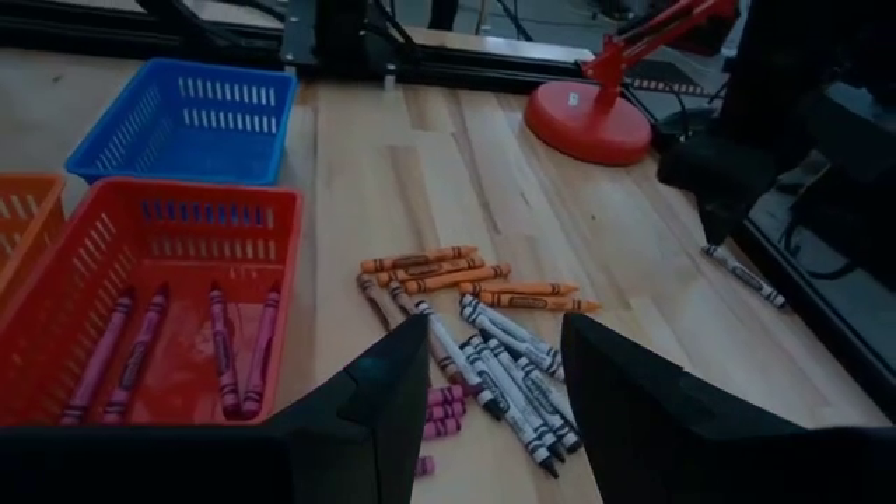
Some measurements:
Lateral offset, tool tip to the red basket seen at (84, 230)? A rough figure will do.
Left by 202 millimetres.
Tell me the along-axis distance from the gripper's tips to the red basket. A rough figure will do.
126 millimetres.
